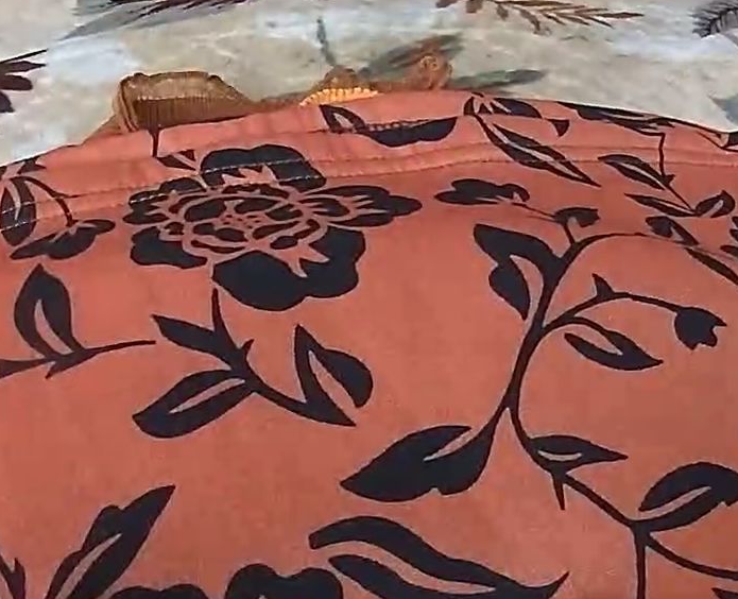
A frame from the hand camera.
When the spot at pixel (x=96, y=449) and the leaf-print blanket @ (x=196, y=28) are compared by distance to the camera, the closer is the spot at pixel (x=96, y=449).
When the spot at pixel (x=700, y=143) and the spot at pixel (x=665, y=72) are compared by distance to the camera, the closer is the spot at pixel (x=700, y=143).
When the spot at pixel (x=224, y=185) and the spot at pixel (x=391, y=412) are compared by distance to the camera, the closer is the spot at pixel (x=391, y=412).
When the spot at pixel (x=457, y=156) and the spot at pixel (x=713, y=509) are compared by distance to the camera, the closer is the spot at pixel (x=713, y=509).
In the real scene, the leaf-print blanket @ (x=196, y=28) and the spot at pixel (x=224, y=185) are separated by 6.5 inches, point to point.
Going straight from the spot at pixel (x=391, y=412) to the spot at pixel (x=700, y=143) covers 7.2 inches.
